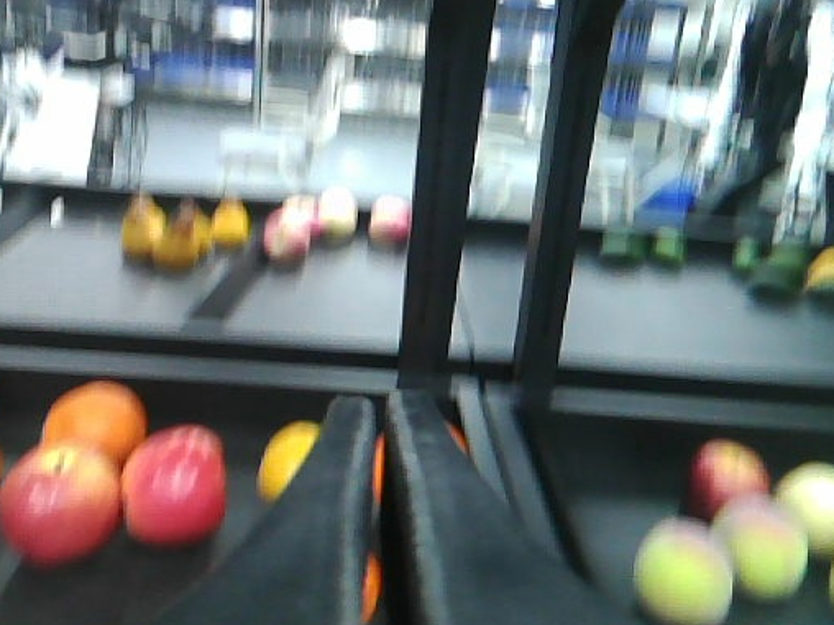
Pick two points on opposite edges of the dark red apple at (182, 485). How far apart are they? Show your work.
Real span ≈ 8.3 cm
Edges: (122, 485), (225, 485)
Span in pixels = 225 - 122 = 103 px
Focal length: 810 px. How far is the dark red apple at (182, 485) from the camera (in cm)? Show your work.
Distance from the camera = focal length · real span / span in pixels = 810 · 8.3 / 103 = 65.3 cm
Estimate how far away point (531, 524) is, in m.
0.658
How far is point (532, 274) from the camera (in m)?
0.860
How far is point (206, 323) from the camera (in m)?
1.129
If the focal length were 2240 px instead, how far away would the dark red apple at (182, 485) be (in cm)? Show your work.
Distance from the camera = focal length · real span / span in pixels = 2240 · 8.3 / 103 = 180.5 cm
